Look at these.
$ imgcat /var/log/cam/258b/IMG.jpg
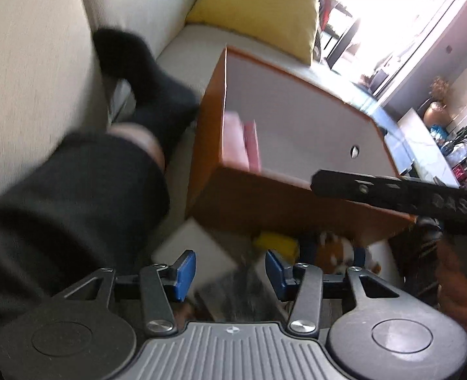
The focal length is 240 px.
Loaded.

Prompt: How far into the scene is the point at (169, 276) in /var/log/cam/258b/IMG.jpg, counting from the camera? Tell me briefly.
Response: 0.099 meters.

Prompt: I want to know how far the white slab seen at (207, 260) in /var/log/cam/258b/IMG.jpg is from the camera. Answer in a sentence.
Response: It's roughly 0.234 meters from the lens.

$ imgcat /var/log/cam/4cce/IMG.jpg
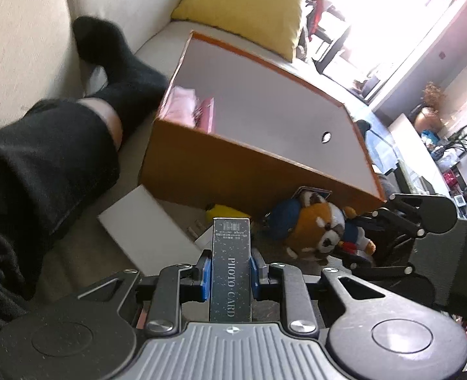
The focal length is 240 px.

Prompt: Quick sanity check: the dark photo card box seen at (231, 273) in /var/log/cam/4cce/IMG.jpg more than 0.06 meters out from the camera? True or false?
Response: true

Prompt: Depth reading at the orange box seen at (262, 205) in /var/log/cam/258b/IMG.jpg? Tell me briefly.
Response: Approximately 0.230 meters.

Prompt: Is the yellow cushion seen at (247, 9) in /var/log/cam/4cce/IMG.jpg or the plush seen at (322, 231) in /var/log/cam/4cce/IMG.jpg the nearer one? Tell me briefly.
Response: The plush, by the look of it.

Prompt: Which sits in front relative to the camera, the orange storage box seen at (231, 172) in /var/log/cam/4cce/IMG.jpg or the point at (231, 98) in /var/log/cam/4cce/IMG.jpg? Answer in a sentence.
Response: It's the orange storage box seen at (231, 172) in /var/log/cam/4cce/IMG.jpg.

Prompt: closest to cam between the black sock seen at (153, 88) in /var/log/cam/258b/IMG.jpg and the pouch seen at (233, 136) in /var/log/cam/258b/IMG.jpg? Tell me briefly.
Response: Looks like the pouch.

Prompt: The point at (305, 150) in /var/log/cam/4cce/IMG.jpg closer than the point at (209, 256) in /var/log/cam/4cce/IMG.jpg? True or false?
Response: false

